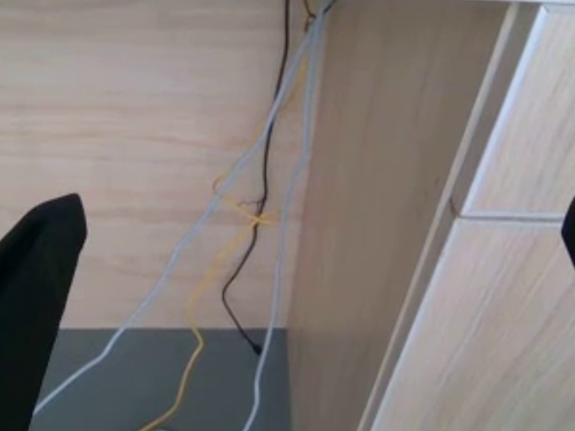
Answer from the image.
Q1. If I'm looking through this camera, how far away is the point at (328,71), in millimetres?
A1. 781 millimetres

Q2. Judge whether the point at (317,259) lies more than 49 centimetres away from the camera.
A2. Yes

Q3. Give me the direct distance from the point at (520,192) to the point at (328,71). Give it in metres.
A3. 0.476 metres

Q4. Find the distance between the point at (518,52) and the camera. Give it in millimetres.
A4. 277 millimetres

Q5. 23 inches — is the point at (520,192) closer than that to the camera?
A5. Yes

